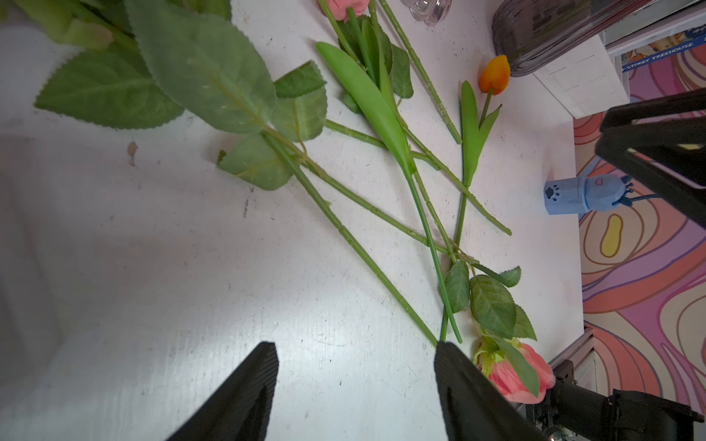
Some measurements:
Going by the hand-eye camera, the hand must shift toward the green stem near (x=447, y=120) up.
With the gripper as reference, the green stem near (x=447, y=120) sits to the right.
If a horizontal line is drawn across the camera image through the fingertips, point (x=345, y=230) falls above it.
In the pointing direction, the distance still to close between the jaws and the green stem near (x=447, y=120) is 0.220 m.
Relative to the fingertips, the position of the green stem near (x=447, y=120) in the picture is higher.
